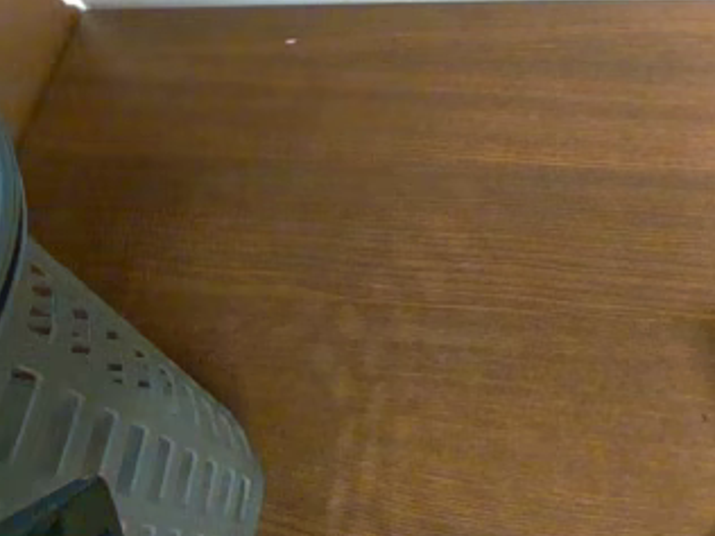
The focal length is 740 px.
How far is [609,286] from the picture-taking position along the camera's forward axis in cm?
43.6

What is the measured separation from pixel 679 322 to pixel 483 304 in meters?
0.121

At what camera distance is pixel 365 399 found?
45.7 cm

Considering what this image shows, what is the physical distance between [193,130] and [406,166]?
17.9cm

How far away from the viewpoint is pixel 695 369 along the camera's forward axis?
39.8cm

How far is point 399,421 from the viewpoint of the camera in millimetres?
444

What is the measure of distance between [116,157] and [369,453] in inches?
12.61

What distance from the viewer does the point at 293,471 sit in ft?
1.484

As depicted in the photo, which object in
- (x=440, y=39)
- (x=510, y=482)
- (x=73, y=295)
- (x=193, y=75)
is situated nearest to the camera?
(x=73, y=295)

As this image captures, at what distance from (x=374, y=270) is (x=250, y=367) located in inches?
3.97

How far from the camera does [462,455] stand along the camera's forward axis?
0.422 m

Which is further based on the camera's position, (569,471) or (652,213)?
(652,213)

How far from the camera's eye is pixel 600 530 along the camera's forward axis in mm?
381

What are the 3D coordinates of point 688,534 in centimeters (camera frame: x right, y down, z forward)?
(17.4, 14.1, 36.5)

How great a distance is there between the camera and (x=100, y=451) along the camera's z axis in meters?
0.282

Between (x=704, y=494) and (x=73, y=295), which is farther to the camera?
(x=704, y=494)

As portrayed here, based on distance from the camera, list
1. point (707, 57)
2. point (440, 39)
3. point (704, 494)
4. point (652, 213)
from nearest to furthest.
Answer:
1. point (704, 494)
2. point (652, 213)
3. point (707, 57)
4. point (440, 39)

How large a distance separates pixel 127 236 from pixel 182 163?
67 mm

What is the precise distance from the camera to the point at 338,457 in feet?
1.465

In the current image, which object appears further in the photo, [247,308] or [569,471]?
[247,308]

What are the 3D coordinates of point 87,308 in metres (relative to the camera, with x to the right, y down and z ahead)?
(-0.095, 0.014, 0.284)

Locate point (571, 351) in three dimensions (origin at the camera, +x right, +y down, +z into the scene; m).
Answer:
(0.128, 0.050, 0.426)

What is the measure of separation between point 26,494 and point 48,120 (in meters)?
0.473
